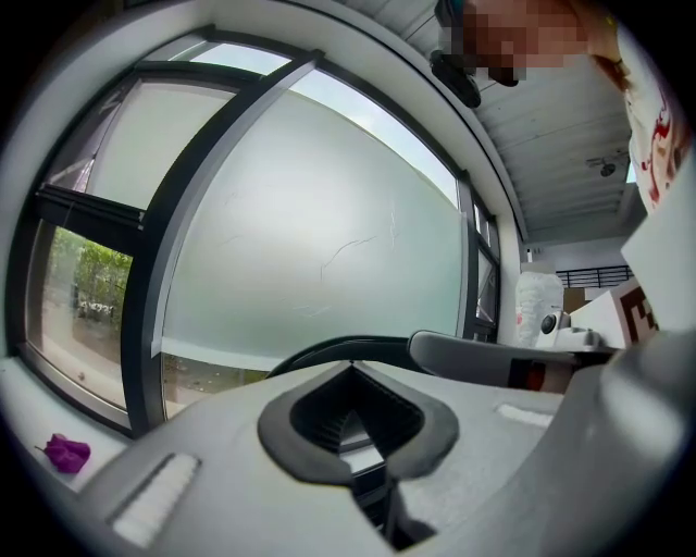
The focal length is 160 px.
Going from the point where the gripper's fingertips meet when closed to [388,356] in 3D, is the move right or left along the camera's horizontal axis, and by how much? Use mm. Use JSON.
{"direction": "right", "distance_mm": 45}

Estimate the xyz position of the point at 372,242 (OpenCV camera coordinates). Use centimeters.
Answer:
(9.7, -16.4, 68.6)

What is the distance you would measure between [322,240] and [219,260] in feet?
1.129

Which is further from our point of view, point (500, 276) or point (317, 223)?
point (500, 276)

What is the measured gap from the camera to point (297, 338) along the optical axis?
0.510m

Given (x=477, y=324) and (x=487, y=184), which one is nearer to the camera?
(x=477, y=324)

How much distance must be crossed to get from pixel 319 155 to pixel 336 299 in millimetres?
601

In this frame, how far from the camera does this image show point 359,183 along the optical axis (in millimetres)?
674

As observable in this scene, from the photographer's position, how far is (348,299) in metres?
0.614

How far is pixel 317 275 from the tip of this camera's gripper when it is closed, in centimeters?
47.1

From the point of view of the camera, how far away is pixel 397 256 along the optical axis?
29.67 inches

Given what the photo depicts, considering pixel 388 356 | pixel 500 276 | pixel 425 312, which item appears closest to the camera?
pixel 388 356

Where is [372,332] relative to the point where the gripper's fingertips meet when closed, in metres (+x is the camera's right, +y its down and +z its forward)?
(0.085, 0.161, 0.545)

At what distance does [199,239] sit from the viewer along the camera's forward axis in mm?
384

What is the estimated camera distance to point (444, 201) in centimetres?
104.8

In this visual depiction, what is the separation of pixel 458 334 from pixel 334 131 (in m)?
1.446

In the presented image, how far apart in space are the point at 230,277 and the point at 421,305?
33.35 inches

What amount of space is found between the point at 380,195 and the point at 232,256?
2.198 ft

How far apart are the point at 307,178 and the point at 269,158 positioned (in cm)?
16.4

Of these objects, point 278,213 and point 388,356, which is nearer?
point 388,356

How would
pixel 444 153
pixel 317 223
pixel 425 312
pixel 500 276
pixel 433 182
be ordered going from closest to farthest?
pixel 317 223
pixel 425 312
pixel 433 182
pixel 444 153
pixel 500 276

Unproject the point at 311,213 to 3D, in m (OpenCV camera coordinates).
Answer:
(-0.138, -0.242, 0.562)

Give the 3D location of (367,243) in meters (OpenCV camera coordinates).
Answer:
(0.072, -0.156, 0.672)

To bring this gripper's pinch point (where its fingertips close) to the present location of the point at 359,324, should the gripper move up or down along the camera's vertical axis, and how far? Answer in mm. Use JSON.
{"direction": "down", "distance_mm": 121}

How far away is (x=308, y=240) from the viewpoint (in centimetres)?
55.1

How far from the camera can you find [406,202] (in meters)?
0.817

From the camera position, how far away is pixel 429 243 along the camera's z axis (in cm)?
89.2
